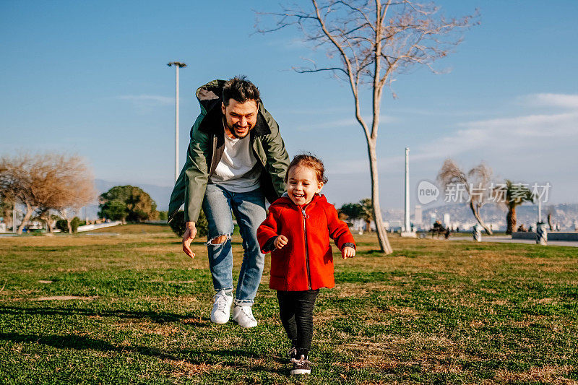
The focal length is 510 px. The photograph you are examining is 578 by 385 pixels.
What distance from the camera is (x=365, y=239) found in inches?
1145

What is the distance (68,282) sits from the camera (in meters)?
7.96

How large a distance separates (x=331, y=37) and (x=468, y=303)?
11.0 m

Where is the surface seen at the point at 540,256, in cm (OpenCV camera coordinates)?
(728, 184, 1473)

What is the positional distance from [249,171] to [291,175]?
1.03m

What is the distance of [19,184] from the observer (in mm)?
48156

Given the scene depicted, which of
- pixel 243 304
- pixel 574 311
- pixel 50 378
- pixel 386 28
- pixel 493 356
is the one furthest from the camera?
pixel 386 28

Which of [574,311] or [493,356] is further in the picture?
[574,311]

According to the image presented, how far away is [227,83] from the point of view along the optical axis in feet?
13.1

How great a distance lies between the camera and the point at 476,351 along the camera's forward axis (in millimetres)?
3588

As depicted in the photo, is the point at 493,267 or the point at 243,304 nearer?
the point at 243,304

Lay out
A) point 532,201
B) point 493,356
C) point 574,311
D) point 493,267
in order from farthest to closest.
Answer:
point 532,201 → point 493,267 → point 574,311 → point 493,356

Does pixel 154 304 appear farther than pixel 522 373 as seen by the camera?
Yes

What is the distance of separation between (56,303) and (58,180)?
48.8m

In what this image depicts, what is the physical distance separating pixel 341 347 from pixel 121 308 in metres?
2.73

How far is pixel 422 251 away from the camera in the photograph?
663 inches

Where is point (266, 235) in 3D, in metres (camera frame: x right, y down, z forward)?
(-0.14, 0.27, 3.19)

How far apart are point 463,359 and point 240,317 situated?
1.79 metres

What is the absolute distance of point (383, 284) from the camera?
24.7 ft

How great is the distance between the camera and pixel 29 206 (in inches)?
1928

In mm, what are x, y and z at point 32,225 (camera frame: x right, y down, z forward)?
(-35161, 4563, 69938)

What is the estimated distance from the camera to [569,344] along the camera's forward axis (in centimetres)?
378

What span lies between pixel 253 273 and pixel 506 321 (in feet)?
7.81
